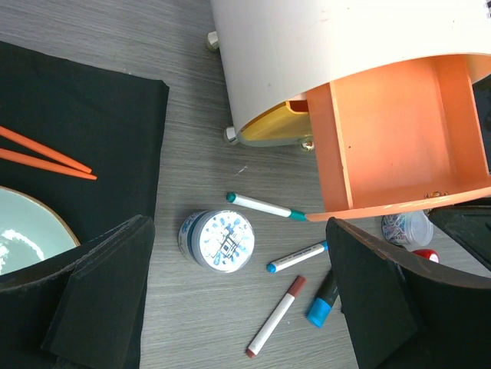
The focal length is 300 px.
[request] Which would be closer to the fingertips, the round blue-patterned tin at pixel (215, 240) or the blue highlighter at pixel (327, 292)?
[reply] the round blue-patterned tin
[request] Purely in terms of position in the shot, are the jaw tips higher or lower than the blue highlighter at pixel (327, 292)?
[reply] higher
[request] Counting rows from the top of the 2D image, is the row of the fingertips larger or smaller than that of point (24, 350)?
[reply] smaller
